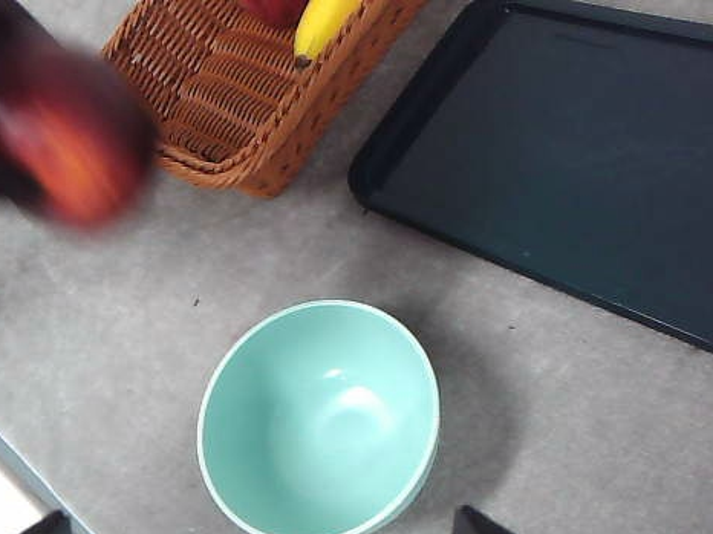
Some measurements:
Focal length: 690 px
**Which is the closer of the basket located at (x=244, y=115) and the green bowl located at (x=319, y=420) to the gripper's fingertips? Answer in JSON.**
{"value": "green bowl"}

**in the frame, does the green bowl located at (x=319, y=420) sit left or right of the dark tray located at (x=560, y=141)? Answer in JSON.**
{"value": "left"}

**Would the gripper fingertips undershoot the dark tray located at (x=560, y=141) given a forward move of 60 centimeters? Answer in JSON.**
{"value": false}

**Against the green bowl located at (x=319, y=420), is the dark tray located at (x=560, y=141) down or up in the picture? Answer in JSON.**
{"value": "up"}

